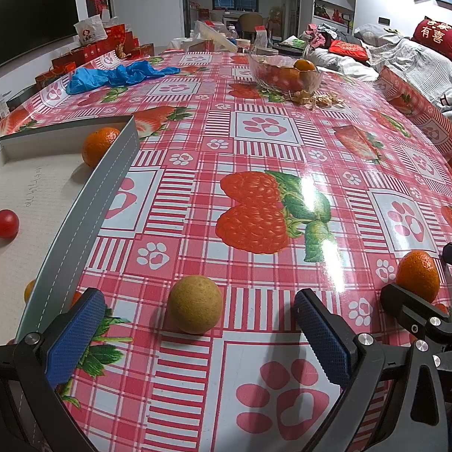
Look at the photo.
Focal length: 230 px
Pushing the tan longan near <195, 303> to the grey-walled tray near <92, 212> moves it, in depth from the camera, farther
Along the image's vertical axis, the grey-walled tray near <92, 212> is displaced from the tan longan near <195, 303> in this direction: up.
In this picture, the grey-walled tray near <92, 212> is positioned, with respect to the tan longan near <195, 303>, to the left.
